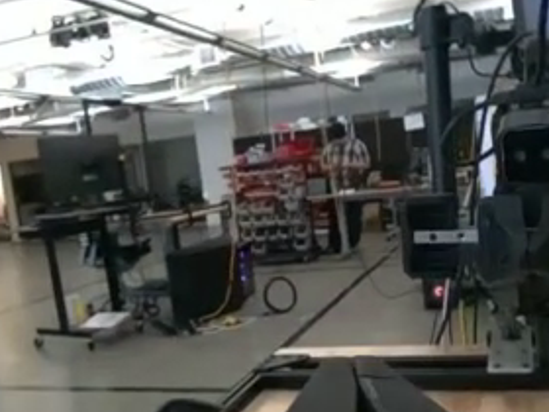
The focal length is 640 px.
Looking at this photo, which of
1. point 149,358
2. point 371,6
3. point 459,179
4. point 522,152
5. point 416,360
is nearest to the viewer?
point 522,152

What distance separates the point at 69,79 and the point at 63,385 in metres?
3.031

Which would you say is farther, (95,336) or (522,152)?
(95,336)

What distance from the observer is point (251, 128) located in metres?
5.723

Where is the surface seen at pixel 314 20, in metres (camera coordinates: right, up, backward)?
(0.336, 1.509, -5.390)

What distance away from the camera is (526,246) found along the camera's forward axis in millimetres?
392

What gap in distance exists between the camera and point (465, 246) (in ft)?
1.525

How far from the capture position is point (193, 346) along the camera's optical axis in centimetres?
394.3

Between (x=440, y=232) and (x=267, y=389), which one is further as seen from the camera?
(x=267, y=389)

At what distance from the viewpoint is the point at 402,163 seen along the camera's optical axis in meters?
5.492

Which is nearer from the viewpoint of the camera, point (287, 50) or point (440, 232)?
point (440, 232)

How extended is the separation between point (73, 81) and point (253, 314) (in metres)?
2.671

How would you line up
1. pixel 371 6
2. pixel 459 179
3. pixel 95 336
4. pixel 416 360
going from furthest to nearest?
pixel 371 6, pixel 95 336, pixel 459 179, pixel 416 360

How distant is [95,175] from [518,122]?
3.724 m

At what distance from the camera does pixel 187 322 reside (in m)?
4.409

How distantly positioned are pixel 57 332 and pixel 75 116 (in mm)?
2187

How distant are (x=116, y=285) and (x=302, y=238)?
1.700 metres

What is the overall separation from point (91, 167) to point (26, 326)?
5.743ft

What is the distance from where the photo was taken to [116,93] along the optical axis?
5681 millimetres

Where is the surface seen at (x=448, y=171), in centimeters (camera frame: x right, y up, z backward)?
(32.0, 6.1, -117.2)

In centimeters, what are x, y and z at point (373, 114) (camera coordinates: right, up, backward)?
(87.8, 79.2, -569.1)

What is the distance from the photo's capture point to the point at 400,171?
18.058ft

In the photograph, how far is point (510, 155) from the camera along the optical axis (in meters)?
0.455
